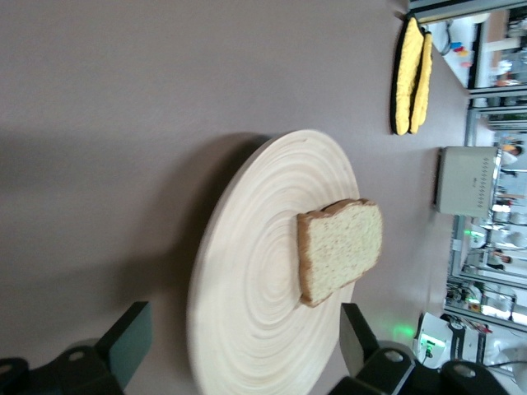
Looking at the wrist feed, should the fingers be moved up or down to point at the plate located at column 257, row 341? Go down.
Relative to the gripper, how far over to the left or right is the plate, in mm? I'd say 1 mm to the right.
